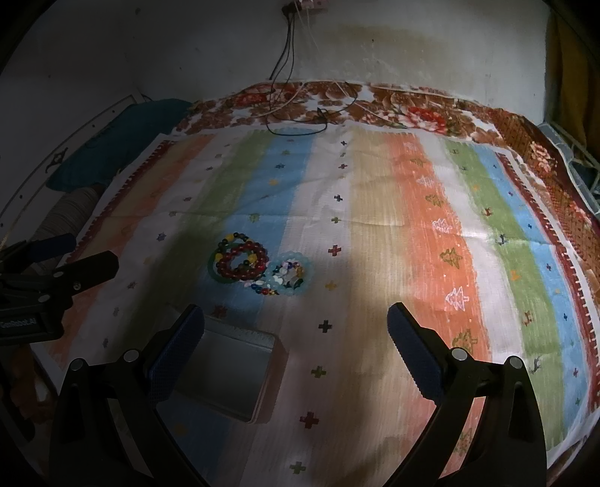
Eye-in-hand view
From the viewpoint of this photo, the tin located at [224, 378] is 0.232 m away.
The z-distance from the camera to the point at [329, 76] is 0.749 m.
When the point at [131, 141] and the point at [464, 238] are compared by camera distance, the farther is the point at [131, 141].
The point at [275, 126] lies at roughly 0.663 m from the camera.
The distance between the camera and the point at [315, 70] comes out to 0.741 m.
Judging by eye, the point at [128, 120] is 0.676 m from the camera.
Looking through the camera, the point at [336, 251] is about 0.336 m away.
